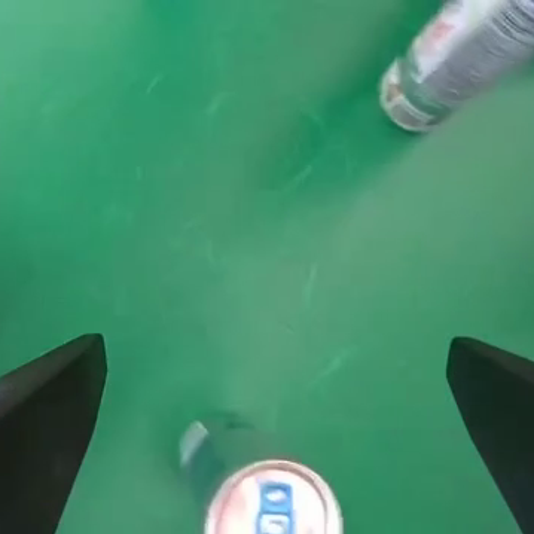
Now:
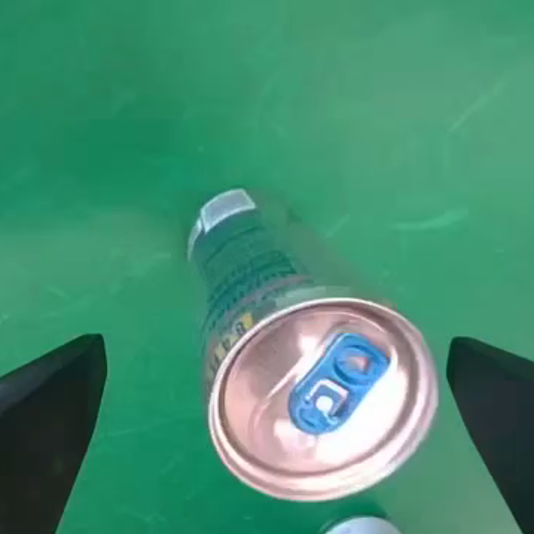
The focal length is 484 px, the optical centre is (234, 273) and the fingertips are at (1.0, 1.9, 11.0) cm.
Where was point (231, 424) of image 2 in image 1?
out of view
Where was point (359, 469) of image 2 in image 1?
out of view
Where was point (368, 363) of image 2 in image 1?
[287, 497]
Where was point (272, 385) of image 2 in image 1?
[243, 526]
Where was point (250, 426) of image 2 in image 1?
out of view
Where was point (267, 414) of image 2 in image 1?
out of view
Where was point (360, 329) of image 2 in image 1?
[271, 481]
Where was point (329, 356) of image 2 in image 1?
[263, 499]
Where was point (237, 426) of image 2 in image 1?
out of view
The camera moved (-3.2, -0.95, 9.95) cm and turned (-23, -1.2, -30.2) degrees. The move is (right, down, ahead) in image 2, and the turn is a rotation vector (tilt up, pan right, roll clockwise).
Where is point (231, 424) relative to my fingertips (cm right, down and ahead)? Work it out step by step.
Same point in image 1: out of view, so can't triangulate
Depth ≈ 10.8 cm
Right of the camera = (x - centre x) · depth / focal length = (231 - 234) · 10.8 / 484 = -0.1 cm
Down from the camera = (y - centre y) · depth / focal length = (424 - 273) · 10.8 / 484 = 3.4 cm
Offset = (right, down, depth) - fingertips = (-0.1, 3.4, 10.8) - (1.0, 1.9, 11.0) = (-1.1, 1.5, -0.2) cm
Between the fingers? maybe
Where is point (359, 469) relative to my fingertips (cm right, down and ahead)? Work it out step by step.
Same point in image 1: out of view, so can't triangulate
Depth ≈ 11.6 cm
Right of the camera = (x - centre x) · depth / focal length = (359 - 234) · 11.6 / 484 = 3.0 cm
Down from the camera = (y - centre y) · depth / focal length = (469 - 273) · 11.6 / 484 = 4.7 cm
Offset = (right, down, depth) - fingertips = (3.0, 4.7, 11.6) - (1.0, 1.9, 11.0) = (2.0, 2.8, 0.6) cm
Between the fingers? no
